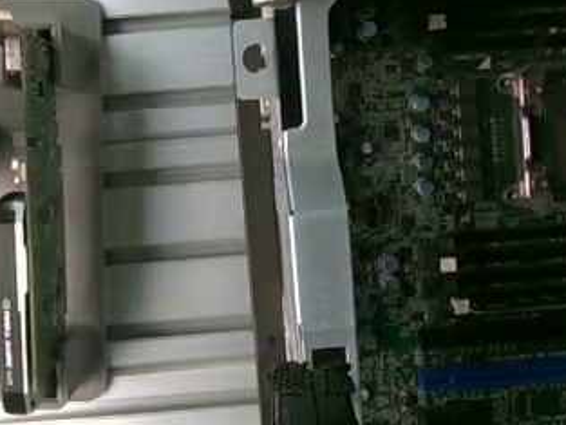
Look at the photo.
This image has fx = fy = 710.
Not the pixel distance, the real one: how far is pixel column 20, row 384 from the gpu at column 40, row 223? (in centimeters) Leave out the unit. 6.7
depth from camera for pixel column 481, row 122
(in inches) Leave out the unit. 13.9
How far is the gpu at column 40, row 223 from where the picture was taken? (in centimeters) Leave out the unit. 30.1
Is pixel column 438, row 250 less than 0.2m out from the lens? no
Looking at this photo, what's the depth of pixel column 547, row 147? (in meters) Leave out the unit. 0.353
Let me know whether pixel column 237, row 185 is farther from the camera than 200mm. yes
